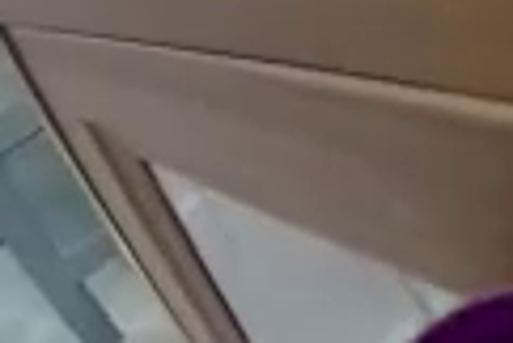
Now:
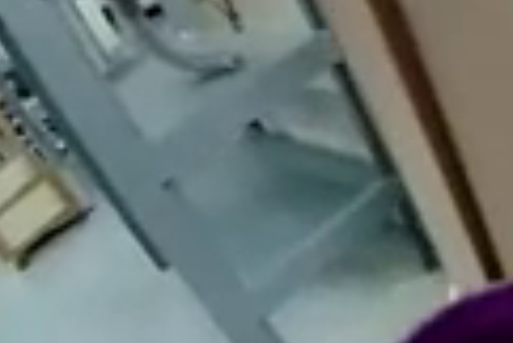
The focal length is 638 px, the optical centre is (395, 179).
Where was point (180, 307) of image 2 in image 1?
[10, 283]
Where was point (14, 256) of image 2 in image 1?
out of view
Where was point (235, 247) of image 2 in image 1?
[52, 219]
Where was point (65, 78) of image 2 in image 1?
out of view
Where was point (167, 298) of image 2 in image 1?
out of view
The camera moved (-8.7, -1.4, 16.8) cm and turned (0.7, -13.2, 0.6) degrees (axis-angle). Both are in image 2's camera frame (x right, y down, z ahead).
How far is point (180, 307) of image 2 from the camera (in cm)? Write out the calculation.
Same point in image 1: (10, 283)
Lens distortion: too large to triangulate
Depth by eye ≈ 132.4 cm
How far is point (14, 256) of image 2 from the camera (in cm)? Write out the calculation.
Same point in image 1: out of view, so can't triangulate
Depth by eye ≈ 183.2 cm
